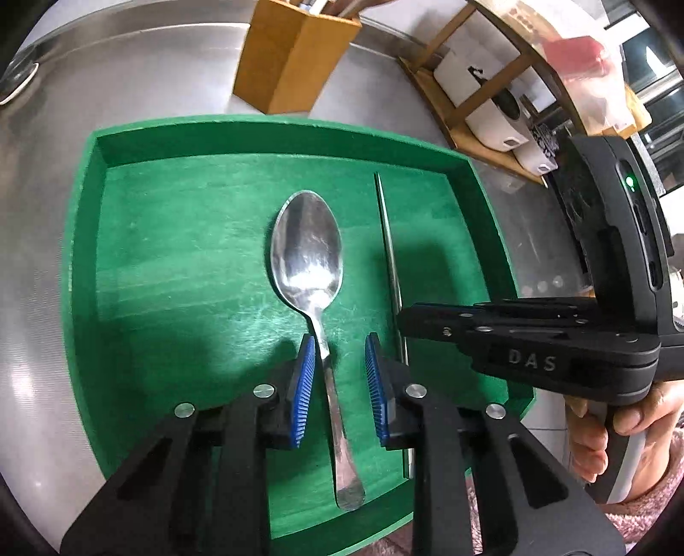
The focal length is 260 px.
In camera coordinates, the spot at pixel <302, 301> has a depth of 0.145 meters.
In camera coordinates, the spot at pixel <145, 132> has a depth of 0.103 meters.
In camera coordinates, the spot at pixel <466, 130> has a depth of 0.345 meters.
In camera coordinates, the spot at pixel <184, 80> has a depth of 0.160 meters.
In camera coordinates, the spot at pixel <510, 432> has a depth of 0.052 meters.
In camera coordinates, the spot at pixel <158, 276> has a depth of 0.117 meters.
